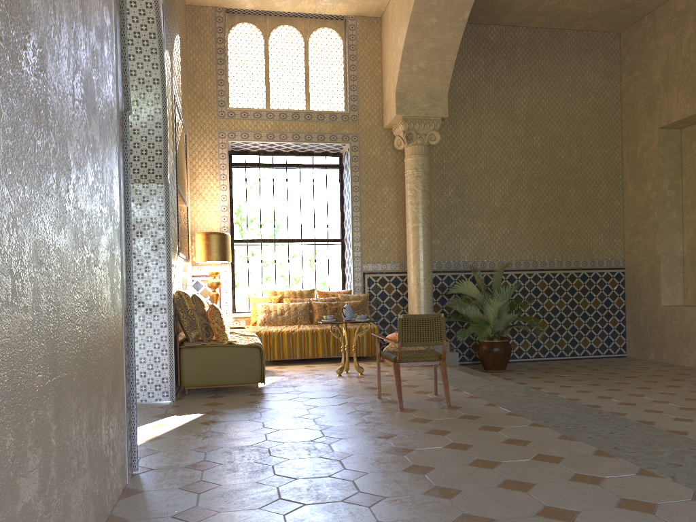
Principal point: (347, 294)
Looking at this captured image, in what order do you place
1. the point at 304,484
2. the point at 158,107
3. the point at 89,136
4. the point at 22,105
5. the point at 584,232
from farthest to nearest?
the point at 584,232 → the point at 158,107 → the point at 304,484 → the point at 89,136 → the point at 22,105

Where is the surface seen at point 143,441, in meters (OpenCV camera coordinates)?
(-2.14, 1.54, 6.31)

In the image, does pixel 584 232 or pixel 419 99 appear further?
pixel 584 232

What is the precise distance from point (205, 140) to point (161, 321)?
632 cm

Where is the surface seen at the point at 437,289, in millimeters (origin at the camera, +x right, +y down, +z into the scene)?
(2163, -115, 14567)

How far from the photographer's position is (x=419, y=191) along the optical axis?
13.5m

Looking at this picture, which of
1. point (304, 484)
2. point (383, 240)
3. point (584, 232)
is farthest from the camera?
point (584, 232)

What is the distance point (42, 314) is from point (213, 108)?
11663mm

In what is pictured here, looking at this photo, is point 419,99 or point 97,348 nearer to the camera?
point 97,348

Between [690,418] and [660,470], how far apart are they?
13.5 feet

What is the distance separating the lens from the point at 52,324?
9.81ft

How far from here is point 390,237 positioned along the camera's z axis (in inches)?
565

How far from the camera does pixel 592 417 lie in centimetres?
697

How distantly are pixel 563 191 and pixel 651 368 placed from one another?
4.78 m

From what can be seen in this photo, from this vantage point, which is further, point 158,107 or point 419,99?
point 419,99

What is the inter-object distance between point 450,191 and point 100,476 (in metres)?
12.0

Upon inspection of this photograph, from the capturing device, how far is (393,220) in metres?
14.4

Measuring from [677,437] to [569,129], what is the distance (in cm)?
1046

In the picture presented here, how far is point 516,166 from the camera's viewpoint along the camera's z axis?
14.9 metres

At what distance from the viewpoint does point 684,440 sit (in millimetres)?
6570

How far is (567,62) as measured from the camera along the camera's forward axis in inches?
598

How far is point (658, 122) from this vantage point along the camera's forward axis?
14.2 m

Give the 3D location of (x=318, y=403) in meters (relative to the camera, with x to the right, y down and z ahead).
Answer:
(-0.40, 1.48, 8.20)
